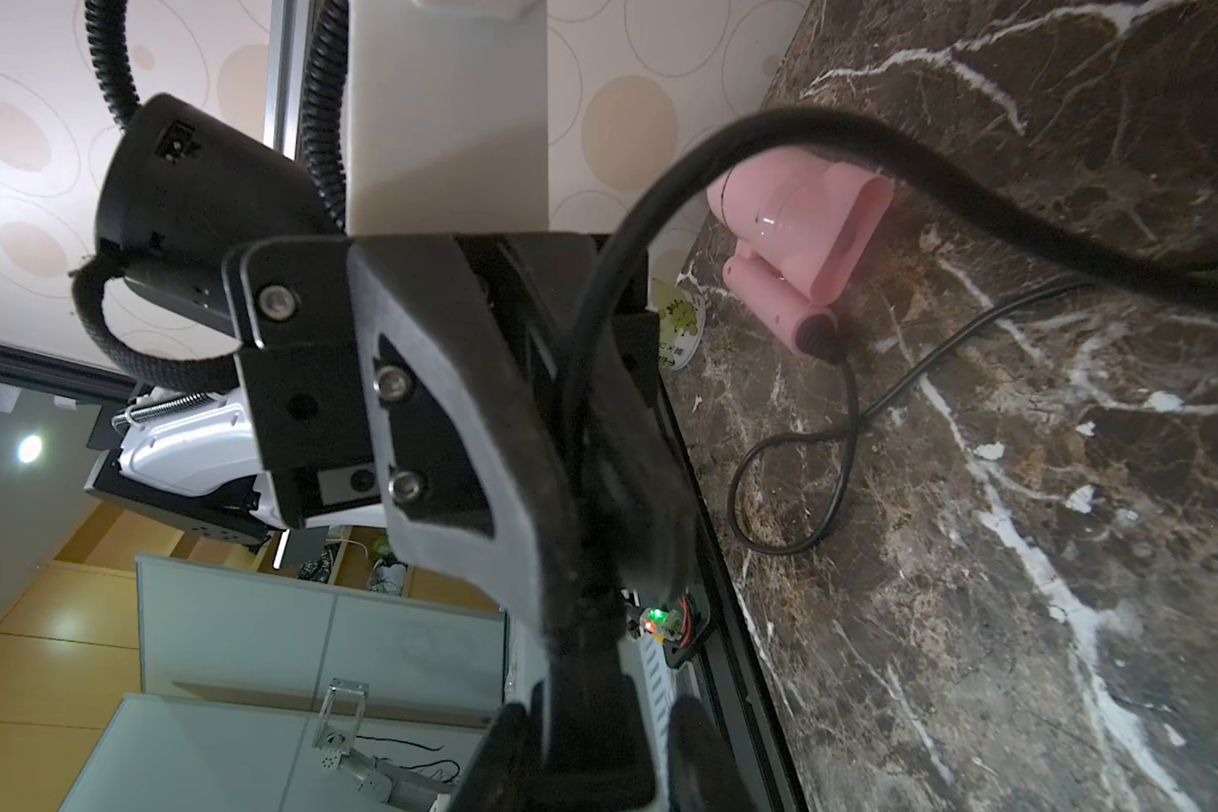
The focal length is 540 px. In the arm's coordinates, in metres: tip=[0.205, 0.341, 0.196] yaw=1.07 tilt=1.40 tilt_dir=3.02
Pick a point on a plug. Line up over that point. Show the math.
Plug: pixel (588, 763)
Going straight down, the gripper lands at: (1202, 801)
Gap right in the picture ≈ 0.014 m (measured in the arm's xy plane; from this camera angle, the point appears left of the landing spot)
Gap up in the picture ≈ -0.008 m (measured in the arm's xy plane; from this camera angle, the point appears above the landing spot)
Picture right, in the arm's axes = (cos(yaw), sin(yaw)) = (cos(1.07), sin(1.07)) = (0.480, 0.877)
Picture up, in the arm's axes = (-sin(yaw), cos(yaw)) = (-0.877, 0.480)
Move = gap right * picture right + gap up * picture up = 0.014 * (0.480, 0.877) + (-0.008) * (-0.877, 0.480) = (0.014, 0.008) m
Goal = tip + move = (0.205, 0.341) + (0.014, 0.008) = (0.219, 0.349) m
Length of the move = sqrt(0.014^2 + 0.008^2) = 0.016 m
Lined up before the move (within 0.02 m)? 0.016 < 0.02, so yes
